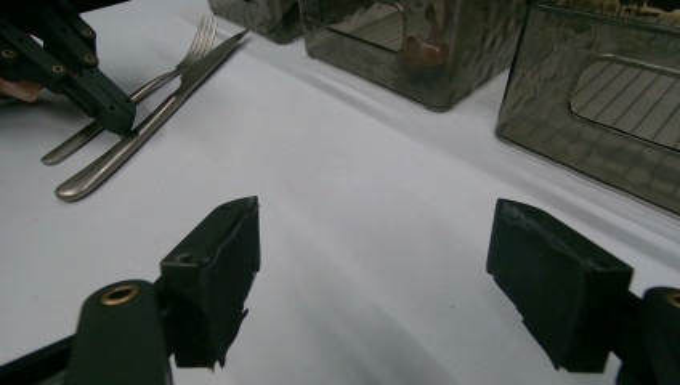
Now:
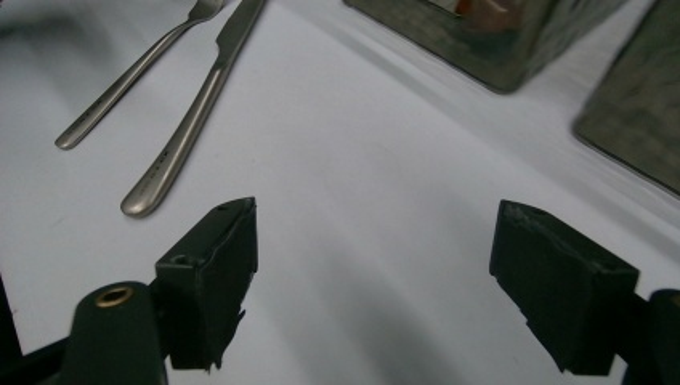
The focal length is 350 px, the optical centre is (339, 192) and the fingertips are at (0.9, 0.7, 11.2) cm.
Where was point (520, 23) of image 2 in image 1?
[447, 56]
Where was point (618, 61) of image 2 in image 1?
[512, 70]
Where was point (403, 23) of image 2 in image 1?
[356, 65]
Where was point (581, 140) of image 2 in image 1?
[504, 141]
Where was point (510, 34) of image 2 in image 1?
[441, 65]
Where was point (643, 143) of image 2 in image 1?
[551, 138]
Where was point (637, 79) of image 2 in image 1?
[530, 82]
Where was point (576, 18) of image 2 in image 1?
[488, 51]
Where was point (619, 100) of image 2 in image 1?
[523, 101]
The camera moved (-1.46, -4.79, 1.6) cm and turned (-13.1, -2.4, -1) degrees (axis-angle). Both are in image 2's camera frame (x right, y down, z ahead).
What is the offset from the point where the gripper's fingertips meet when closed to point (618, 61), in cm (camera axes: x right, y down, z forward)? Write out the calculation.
Same point in image 1: (512, 70)
Lens distortion: small
Corrected for the turn = (512, 70) rotated by (13.1, 2.4, 1) degrees = (556, -30)
Shift in y = -30 - 61 = -91 px
Pixels from centre = -30 - 192 = -222 px
Depth = (focal length * move down - pixels from centre * move ahead) / shift = (350 * (-4.79) - (-222) * 1.6) / (-91) = (-1676.5 - (-355.2)) / (-91) = -1321.3 / (-91) = 14.5 cm
Right of the camera ≈ 11.7 cm
Down from the camera ≈ -5.5 cm
From the fingertips = (right, down, depth) - fingertips = (11.7, -5.5, 14.5) - (0.9, 0.7, 11.2) = (10.8, -6.2, 3.3) cm
Between the fingers? no
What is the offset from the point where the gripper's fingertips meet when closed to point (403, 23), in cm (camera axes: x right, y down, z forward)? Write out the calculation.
Same point in image 1: (356, 65)
Lens distortion: small
Corrected for the turn = (356, 65) rotated by (13.1, 2.4, 1) degrees = (377, -36)
Shift in y = -36 - 23 = -59 px
Pixels from centre = -36 - 192 = -228 px
Depth = (focal length * move down - pixels from centre * move ahead) / shift = (350 * (-4.79) - (-228) * 1.6) / (-59) = (-1676.5 - (-364.8)) / (-59) = -1311.7 / (-59) = 22.2 cm
Right of the camera = (x - centre x) * depth / focal length = (403 - 339) * 22.2 / 350 = 4.1 cm
Down from the camera = (y - centre y) * depth / focal length = (23 - 192) * 22.2 / 350 = -10.7 cm
From the fingertips = (right, down, depth) - fingertips = (4.1, -10.7, 22.2) - (0.9, 0.7, 11.2) = (3.2, -11.4, 11.0) cm
Between the fingers? no
